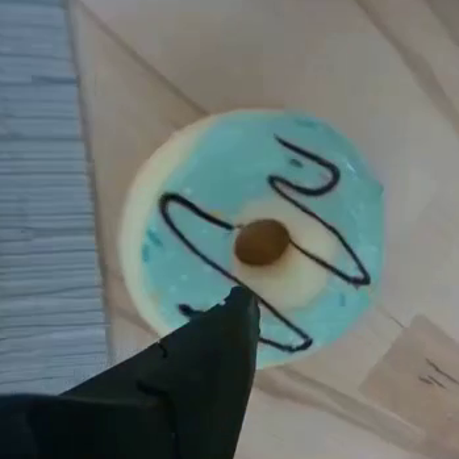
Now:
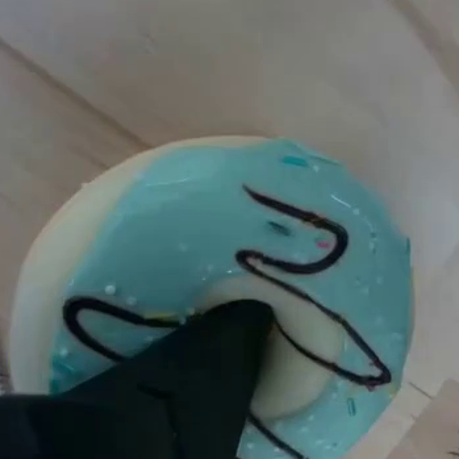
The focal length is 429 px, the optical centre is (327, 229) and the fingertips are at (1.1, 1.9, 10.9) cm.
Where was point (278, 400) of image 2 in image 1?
[292, 289]
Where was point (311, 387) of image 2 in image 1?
[314, 283]
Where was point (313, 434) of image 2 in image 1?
[315, 320]
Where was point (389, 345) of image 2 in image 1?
[369, 254]
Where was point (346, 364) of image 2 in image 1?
[339, 266]
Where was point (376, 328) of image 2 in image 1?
[359, 240]
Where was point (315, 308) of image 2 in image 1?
[317, 221]
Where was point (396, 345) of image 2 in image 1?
[373, 255]
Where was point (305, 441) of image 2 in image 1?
[310, 325]
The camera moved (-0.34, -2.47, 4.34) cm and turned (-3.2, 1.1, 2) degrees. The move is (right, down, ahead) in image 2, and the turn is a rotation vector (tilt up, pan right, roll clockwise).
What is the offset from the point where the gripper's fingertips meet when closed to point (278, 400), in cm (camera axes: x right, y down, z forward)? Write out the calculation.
Same point in image 1: (292, 289)
Lens distortion: small
Corrected for the turn = (292, 289) rotated by (3.2, -1.1, -2) degrees = (286, 266)
Disparity in y = 266 - 400 = -134 px
Pixels from centre = 266 - 229 = 37 px
Depth = (focal length * move down - pixels from centre * move ahead) / disparity = (429 * (-2.47) - 37 * 4.34) / (-134) = (-1059.63 - 160.58) / (-134) = -1220.21 / (-134) = 9.1 cm
Right of the camera = (x - centre x) * depth / focal length = (278 - 327) * 9.1 / 429 = -1.0 cm
Down from the camera = (y - centre y) * depth / focal length = (400 - 229) * 9.1 / 429 = 3.6 cm
From the fingertips = (right, down, depth) - fingertips = (-1.0, 3.6, 9.1) - (1.1, 1.9, 10.9) = (-2.1, 1.7, -1.8) cm
Between the fingers? maybe
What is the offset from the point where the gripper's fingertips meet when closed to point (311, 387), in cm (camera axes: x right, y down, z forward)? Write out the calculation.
Same point in image 1: (314, 283)
Lens distortion: small
Corrected for the turn = (314, 283) rotated by (3.2, -1.1, -2) degrees = (307, 259)
Disparity in y = 259 - 387 = -128 px
Pixels from centre = 259 - 229 = 30 px
Depth = (focal length * move down - pixels from centre * move ahead) / disparity = (429 * (-2.47) - 30 * 4.34) / (-128) = (-1059.63 - 130.2) / (-128) = -1189.83 / (-128) = 9.3 cm
Right of the camera = (x - centre x) * depth / focal length = (311 - 327) * 9.3 / 429 = -0.3 cm
Down from the camera = (y - centre y) * depth / focal length = (387 - 229) * 9.3 / 429 = 3.4 cm
From the fingertips = (right, down, depth) - fingertips = (-0.3, 3.4, 9.3) - (1.1, 1.9, 10.9) = (-1.4, 1.5, -1.6) cm
Between the fingers? yes
